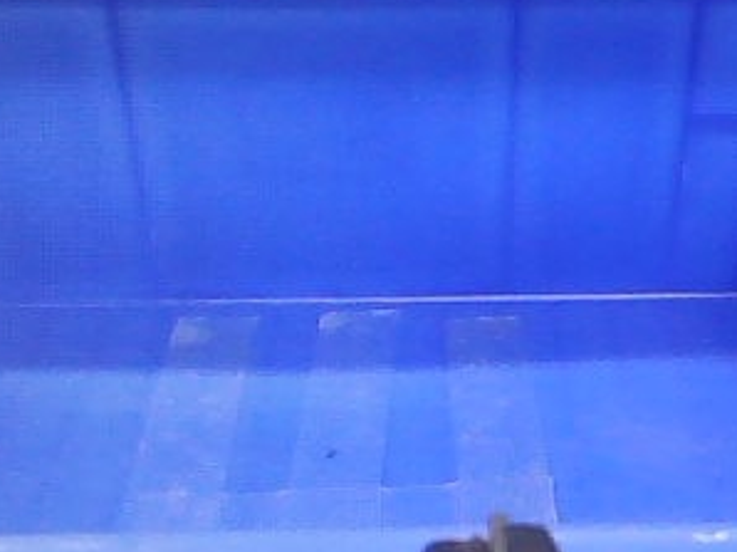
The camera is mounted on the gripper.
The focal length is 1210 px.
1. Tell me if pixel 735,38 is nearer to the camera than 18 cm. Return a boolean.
False
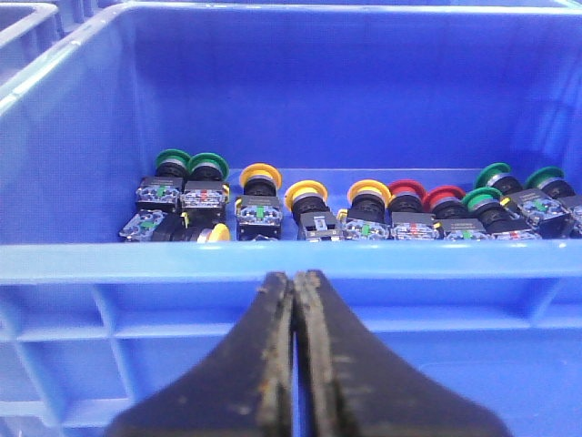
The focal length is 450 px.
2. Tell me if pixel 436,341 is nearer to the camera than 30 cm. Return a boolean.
True
